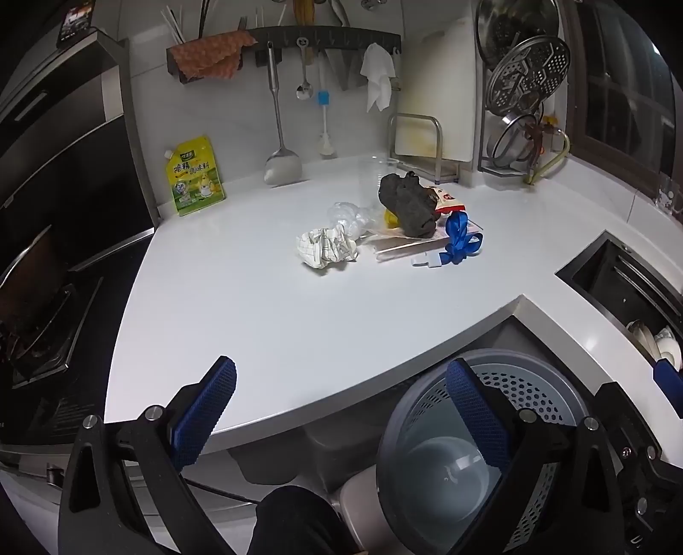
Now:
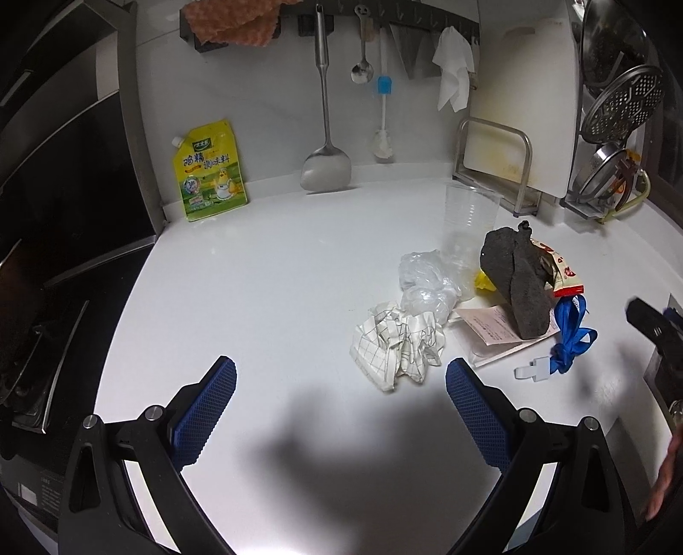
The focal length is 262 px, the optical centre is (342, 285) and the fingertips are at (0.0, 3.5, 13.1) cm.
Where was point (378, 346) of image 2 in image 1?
[309, 243]
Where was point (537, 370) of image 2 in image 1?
[429, 259]
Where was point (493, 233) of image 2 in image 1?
[384, 178]
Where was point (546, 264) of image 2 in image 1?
[434, 197]
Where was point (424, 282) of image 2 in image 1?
[342, 216]
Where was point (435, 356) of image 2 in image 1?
[349, 253]
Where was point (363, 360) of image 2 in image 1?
[301, 253]
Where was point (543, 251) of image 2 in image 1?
[429, 189]
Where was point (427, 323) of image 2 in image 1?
[339, 231]
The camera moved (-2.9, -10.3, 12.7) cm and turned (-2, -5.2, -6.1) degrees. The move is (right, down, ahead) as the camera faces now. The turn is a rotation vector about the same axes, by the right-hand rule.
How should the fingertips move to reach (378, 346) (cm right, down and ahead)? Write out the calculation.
Match in image 1: (309, 243)
Lens distortion: small
With the camera's turn undone = (309, 243) rotated by (2, 5.2, 6.1) degrees = (338, 232)
Parallax in y = 232 - 346 = -114 px
Pixels from centre = 232 - 285 = -53 px
Depth = (focal length * move down - pixels from centre * move ahead) / parallax = (262 * (-10.3) - (-53) * 12.7) / (-114) = (-2698.6 - (-673.1)) / (-114) = -2025.5 / (-114) = 17.8 cm
Right of the camera ≈ 2.5 cm
Down from the camera ≈ 4.3 cm
From the fingertips = (right, down, depth) - fingertips = (2.5, 4.3, 17.8) - (0.0, 3.5, 13.1) = (2.5, 0.8, 4.7) cm
Would the fingertips close on that exact spot? no
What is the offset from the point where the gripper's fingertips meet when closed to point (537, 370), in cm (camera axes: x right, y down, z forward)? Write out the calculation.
Match in image 1: (429, 259)
Lens distortion: too large to triangulate
Estimated depth ≈ 17.2 cm
Right of the camera ≈ 17.0 cm
Down from the camera ≈ 7.4 cm
From the fingertips = (right, down, depth) - fingertips = (17.0, 7.4, 17.2) - (0.0, 3.5, 13.1) = (17.0, 3.9, 4.1) cm
Would the fingertips close on that exact spot? no
